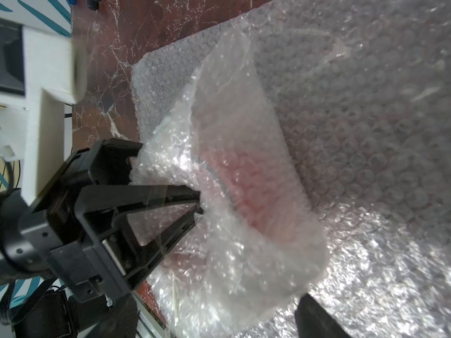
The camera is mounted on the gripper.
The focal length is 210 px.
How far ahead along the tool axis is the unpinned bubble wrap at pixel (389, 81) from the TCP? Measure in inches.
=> The unpinned bubble wrap at pixel (389, 81) is 3 in ahead.
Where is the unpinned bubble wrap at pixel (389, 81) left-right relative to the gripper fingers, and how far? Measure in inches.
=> Should be 4 in to the right.
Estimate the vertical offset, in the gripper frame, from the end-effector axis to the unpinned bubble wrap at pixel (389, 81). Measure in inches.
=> The up/down offset of the unpinned bubble wrap at pixel (389, 81) from the tool axis, in gripper coordinates, is 3 in up.
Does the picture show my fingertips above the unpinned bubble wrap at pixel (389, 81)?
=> No.
